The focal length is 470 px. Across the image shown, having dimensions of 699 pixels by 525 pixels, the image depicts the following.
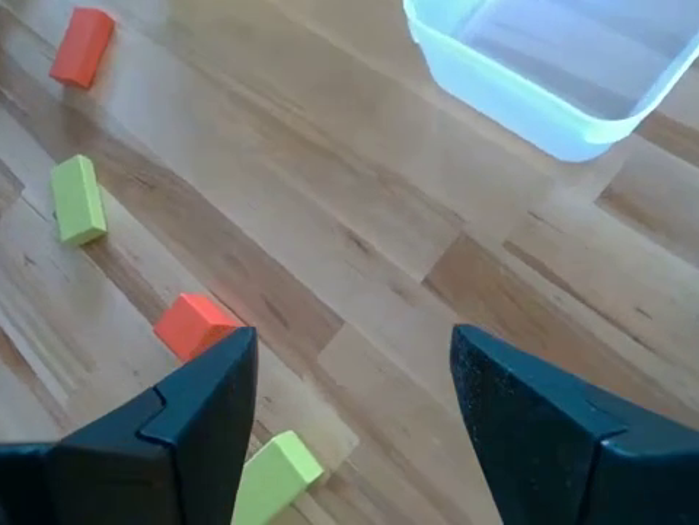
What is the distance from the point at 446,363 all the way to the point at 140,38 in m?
0.33

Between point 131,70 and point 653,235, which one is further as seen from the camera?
point 131,70

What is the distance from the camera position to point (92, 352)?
0.32 metres

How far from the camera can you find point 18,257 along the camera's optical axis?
347 millimetres

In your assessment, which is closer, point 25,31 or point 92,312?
point 92,312

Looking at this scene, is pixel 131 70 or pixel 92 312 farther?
pixel 131 70

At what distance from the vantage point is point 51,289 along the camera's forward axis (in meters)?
0.33

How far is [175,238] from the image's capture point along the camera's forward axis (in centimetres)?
31.8

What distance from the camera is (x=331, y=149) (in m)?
0.31

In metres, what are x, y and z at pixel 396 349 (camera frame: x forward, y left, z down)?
(0.272, -0.026, 0.050)

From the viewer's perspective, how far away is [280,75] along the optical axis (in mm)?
325

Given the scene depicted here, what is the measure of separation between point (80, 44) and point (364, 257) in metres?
0.29

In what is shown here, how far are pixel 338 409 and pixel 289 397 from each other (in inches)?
1.22

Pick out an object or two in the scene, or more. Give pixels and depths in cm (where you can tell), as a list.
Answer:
- clear bin [568,73]
- red-orange block [194,324]: 26.9 cm
- yellow-green block [277,474]: 24.4 cm

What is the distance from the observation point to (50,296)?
1.091 ft

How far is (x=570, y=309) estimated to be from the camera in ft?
0.84

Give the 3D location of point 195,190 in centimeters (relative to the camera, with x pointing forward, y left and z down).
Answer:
(32.2, 10.8, -5.0)

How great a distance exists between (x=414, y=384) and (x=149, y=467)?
0.749ft
